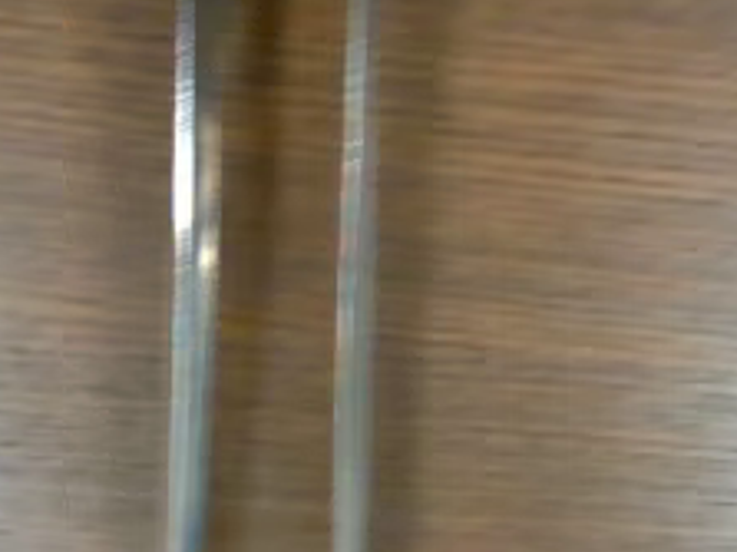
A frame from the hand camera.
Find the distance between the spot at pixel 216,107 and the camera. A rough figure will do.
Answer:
Approximately 0.15 meters.
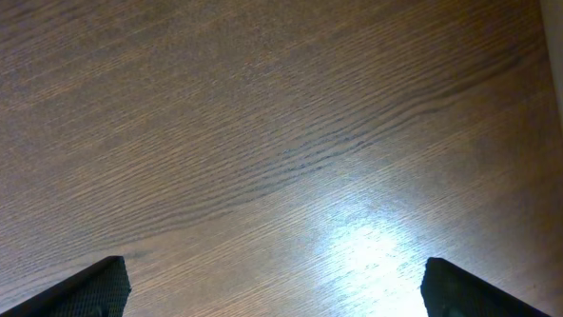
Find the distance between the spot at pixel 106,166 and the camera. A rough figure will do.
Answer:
Approximately 0.22 meters.
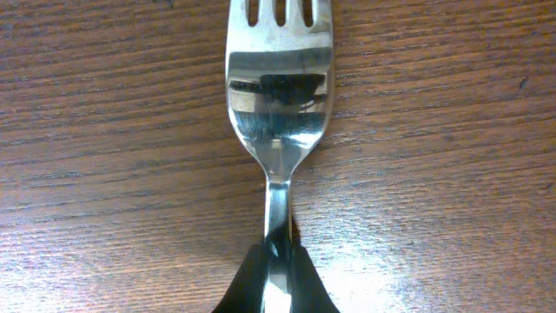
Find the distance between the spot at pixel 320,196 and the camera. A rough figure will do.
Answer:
Approximately 0.09 meters.
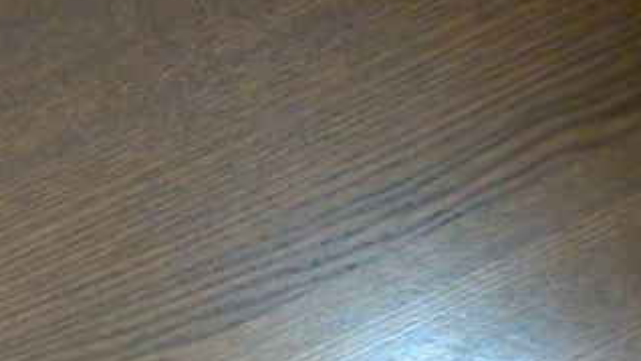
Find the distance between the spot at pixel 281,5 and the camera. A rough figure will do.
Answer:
Approximately 0.23 meters.
